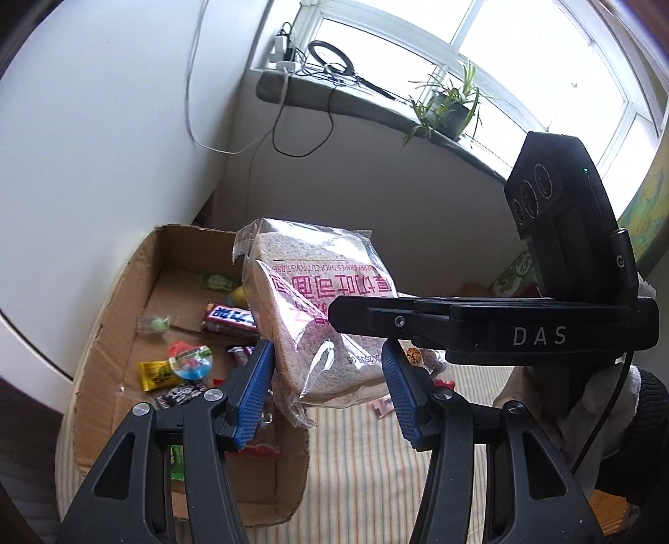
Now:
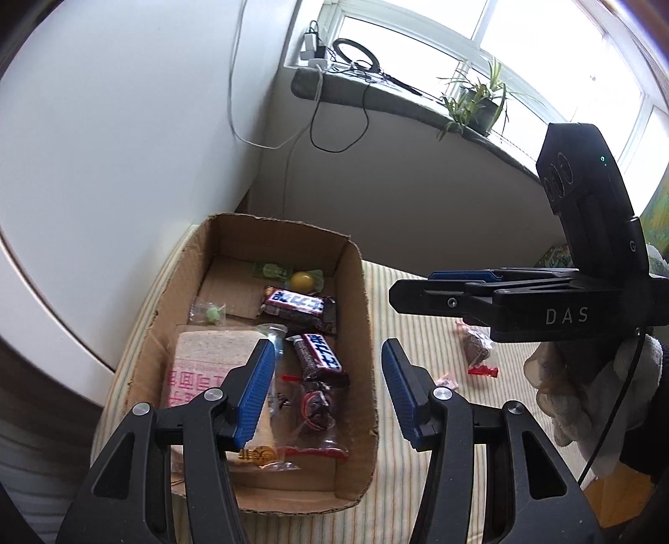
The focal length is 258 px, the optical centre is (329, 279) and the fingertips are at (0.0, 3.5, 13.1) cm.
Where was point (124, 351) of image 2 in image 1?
[77, 360]
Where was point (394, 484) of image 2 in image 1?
[338, 500]
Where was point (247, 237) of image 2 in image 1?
[195, 248]
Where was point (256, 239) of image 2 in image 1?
[202, 250]
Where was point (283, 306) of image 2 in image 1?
[223, 322]
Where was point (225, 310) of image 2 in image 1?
[169, 322]
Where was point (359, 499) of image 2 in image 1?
[290, 516]
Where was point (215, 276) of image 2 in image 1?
[164, 287]
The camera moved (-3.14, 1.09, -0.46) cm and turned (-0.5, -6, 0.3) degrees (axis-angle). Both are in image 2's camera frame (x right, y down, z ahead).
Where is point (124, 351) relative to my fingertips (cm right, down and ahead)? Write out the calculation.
Match in image 1: (77, 360)
Lens distortion: too large to triangulate
Depth ≈ 19.0 cm
Right of the camera ≈ -20.5 cm
Down from the camera ≈ 7.2 cm
From the fingertips = (right, down, depth) − fingertips = (-20.5, 7.2, 19.0) − (0.0, 3.5, 13.1) = (-20.5, 3.7, 5.9) cm
Between the fingers? no
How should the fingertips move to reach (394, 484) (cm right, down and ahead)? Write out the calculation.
Match in image 1: (338, 500)
Lens distortion: too large to triangulate
Depth ≈ 17.4 cm
Right of the camera ≈ 5.9 cm
Down from the camera ≈ 18.7 cm
From the fingertips = (right, down, depth) − fingertips = (5.9, 18.7, 17.4) − (0.0, 3.5, 13.1) = (5.9, 15.2, 4.3) cm
Between the fingers? no
